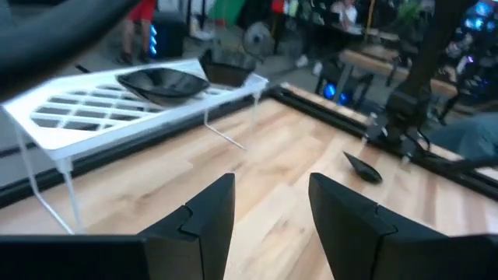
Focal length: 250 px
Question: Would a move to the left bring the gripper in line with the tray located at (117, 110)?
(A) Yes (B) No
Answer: A

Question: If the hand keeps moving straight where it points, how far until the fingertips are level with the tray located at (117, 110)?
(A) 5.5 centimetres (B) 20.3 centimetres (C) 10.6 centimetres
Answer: B

